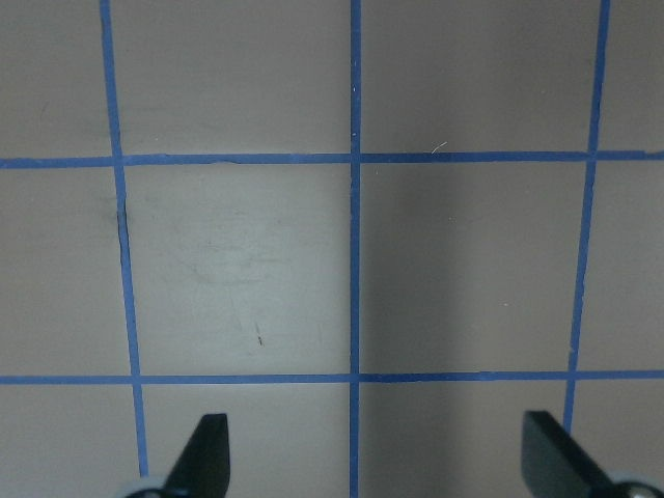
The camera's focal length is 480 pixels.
Query: Range to the surface at (184, 286)?
Result: About 51.0 cm
Query: What is the distance between the surface at (468, 307) and the surface at (635, 58), measured point to point?
Result: About 29.7 cm
Query: distance from camera to the surface at (468, 307)?
Result: About 51.6 cm
Query: Let me know the depth of the surface at (571, 31).
Result: About 46.5 cm
Query: Determine whether the surface at (582, 38) is positioned at a distance of less than 31 cm from the camera.
Result: Nope
